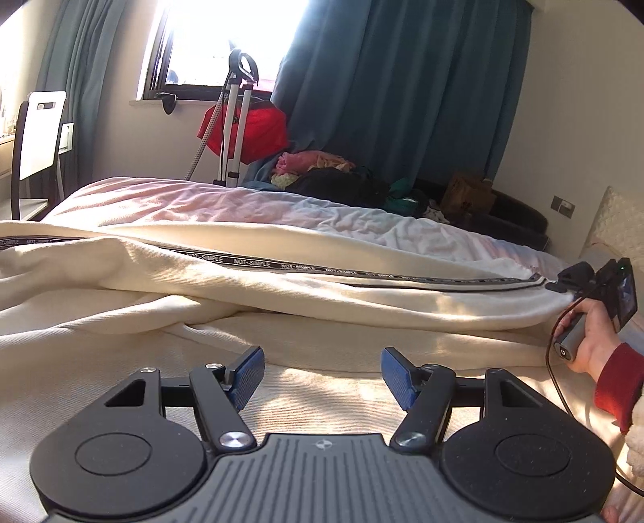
the surface at (216, 108) vs the surface at (383, 126) farther:
The surface at (383, 126).
measured depth of the surface at (300, 208):
59.3 cm.
the surface at (322, 35) to the surface at (383, 126) dist:
61.8 cm.
distance from camera to the surface at (155, 134):
134.8 cm.
